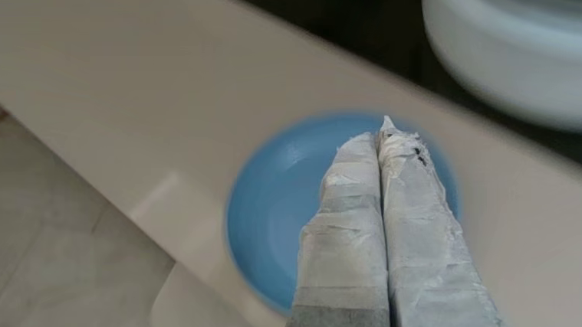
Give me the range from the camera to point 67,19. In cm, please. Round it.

Its depth is about 61 centimeters.

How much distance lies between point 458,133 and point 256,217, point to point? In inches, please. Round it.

Close to 7 inches.

